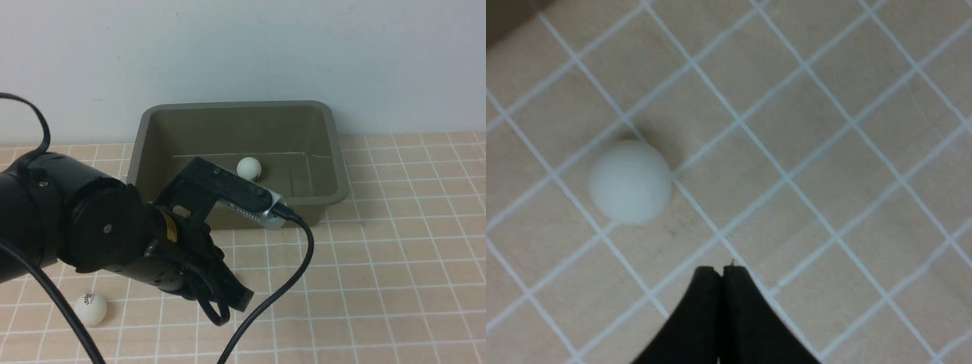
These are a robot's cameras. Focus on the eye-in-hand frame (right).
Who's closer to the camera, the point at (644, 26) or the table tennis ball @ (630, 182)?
The table tennis ball @ (630, 182)
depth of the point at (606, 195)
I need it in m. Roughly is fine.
Approx. 0.20 meters
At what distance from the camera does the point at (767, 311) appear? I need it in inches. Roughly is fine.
Approx. 4 inches
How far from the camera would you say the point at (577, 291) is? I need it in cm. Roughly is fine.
Approx. 23 centimeters
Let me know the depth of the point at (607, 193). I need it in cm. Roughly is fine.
Approx. 20 centimeters
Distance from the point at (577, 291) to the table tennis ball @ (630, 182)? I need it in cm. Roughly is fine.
Approx. 7 centimeters
